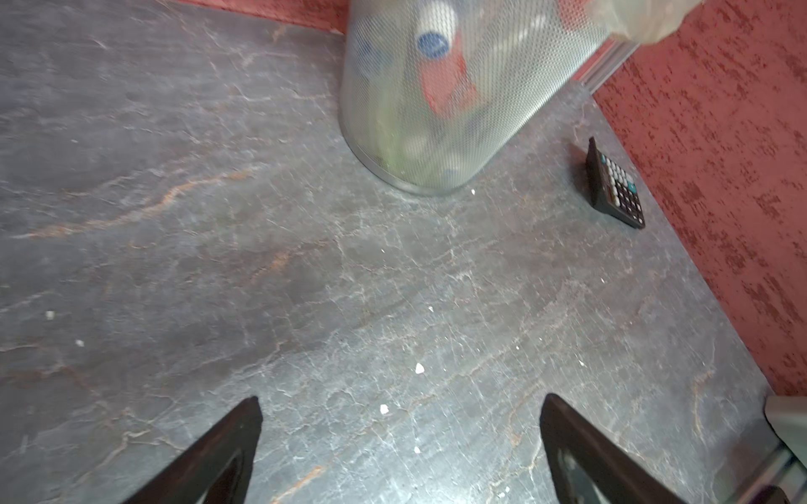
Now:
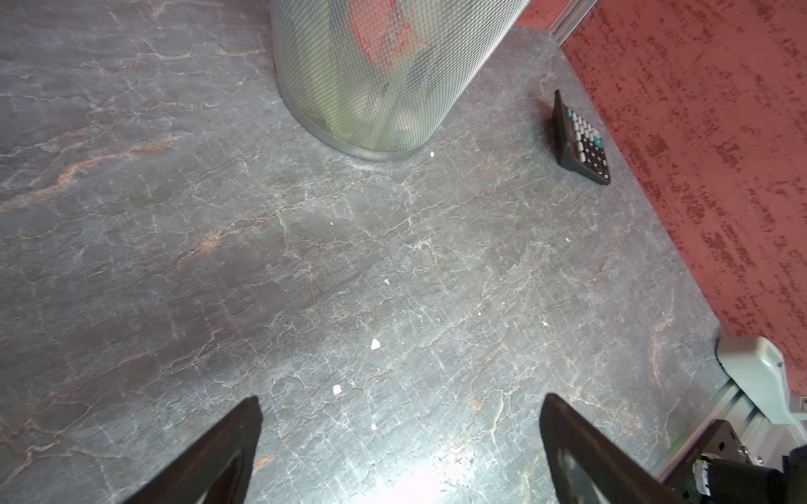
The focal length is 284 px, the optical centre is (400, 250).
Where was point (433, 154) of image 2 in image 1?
[473, 191]
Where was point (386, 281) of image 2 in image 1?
[430, 308]
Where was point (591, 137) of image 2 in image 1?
[624, 182]
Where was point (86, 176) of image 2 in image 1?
[184, 197]
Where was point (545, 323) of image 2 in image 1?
[582, 362]
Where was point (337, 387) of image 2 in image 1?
[384, 407]
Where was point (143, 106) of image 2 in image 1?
[231, 140]
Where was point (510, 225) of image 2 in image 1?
[546, 263]
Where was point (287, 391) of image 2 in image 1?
[340, 406]
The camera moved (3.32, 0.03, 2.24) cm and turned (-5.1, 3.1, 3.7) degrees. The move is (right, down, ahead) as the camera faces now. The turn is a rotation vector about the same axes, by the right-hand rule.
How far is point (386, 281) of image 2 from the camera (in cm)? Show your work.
In image 1: (430, 308)
Lens distortion: small
With the camera's turn undone = (430, 308) rotated by (5.1, -3.1, -3.7) degrees = (417, 280)
Shift in x = 417 - 386 = 31 px
Pixels from centre = 417 - 400 = 17 px
Depth = (focal length · move right - pixels from centre · move ahead) / shift = (284 · 3.32 - 17 · 2.24) / 31 = (942.88 - 38.08) / 31 = 904.8 / 31 = 29.2 cm
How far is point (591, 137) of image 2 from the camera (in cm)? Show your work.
In image 1: (624, 182)
Lens distortion: small
With the camera's turn undone = (624, 182) rotated by (5.1, -3.1, -3.7) degrees = (600, 144)
Shift in x = 600 - 591 = 9 px, too small to triangulate
Depth by eye ≈ 50.7 cm
